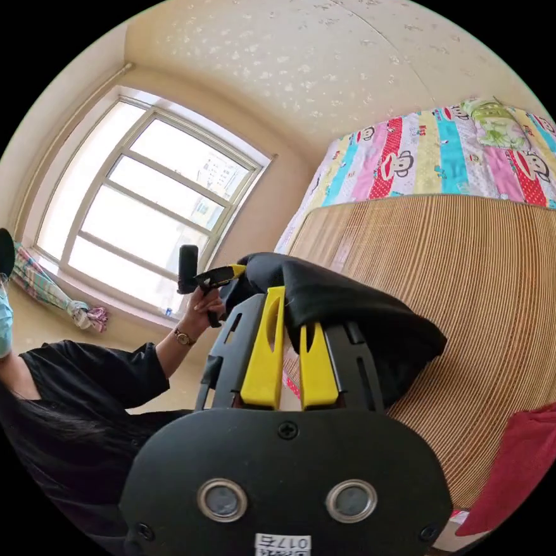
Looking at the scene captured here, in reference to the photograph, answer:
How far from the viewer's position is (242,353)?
0.075 meters

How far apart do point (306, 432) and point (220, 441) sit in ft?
0.086

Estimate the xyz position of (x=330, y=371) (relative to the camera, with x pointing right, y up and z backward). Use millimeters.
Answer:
(22, -38, -65)

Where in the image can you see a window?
(147, 199)

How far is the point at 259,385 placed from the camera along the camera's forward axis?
62 mm

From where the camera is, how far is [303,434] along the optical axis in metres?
0.039

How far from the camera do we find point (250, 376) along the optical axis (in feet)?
0.214

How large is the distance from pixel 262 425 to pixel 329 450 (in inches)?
0.84

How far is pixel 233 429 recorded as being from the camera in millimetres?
41

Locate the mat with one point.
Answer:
(490,287)

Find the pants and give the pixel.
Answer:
(363, 319)

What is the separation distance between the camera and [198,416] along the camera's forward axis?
4.4 centimetres

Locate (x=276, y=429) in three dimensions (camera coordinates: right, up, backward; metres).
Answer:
(-0.001, -0.044, -0.041)

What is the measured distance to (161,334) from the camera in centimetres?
139.7

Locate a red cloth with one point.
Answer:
[528,452]

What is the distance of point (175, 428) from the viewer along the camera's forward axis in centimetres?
3.9

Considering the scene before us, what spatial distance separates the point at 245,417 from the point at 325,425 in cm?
2.5

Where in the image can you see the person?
(66, 389)
